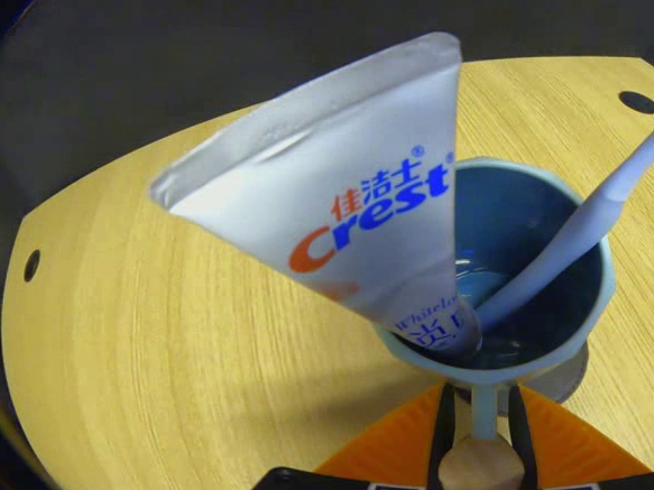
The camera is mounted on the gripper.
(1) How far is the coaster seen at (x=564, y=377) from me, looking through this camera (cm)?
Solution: 15.7 centimeters.
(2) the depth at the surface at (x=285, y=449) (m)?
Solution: 0.191 meters.
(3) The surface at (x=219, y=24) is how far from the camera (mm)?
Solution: 272 millimeters.
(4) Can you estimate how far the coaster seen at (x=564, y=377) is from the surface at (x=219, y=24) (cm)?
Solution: 42.0 centimeters.
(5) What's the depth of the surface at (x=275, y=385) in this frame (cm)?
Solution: 21.4 centimeters.
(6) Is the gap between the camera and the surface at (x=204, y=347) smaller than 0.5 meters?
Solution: Yes.
